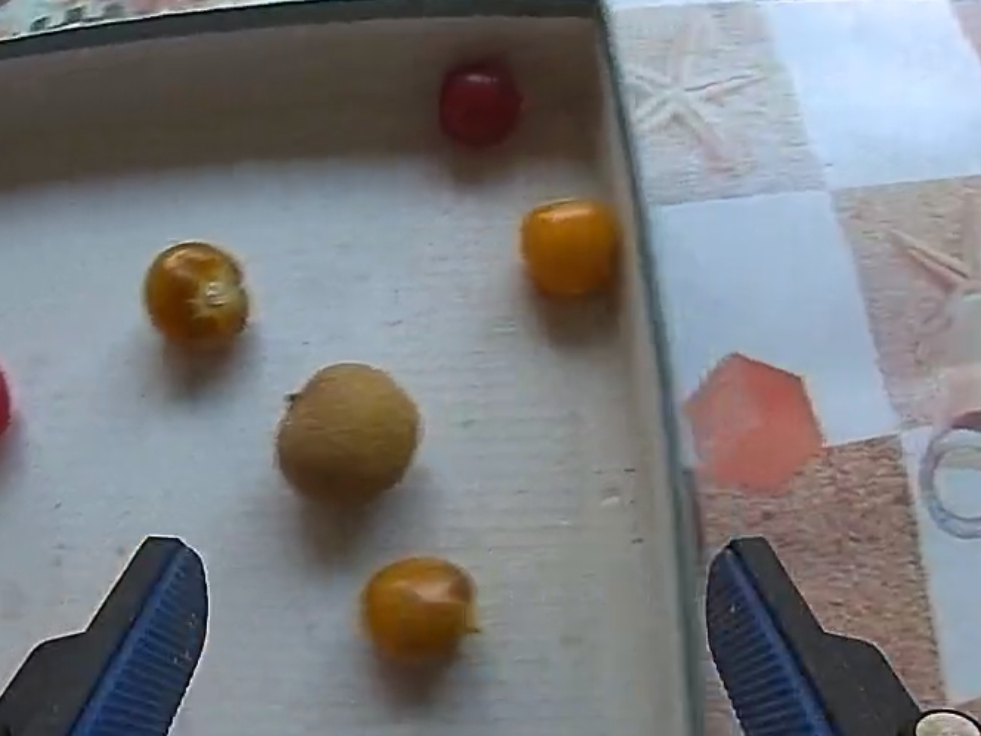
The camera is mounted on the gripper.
Does a 6 centimeters opening suffice to grasp the brown fruit at 352,435 across its width?
Answer:
Yes.
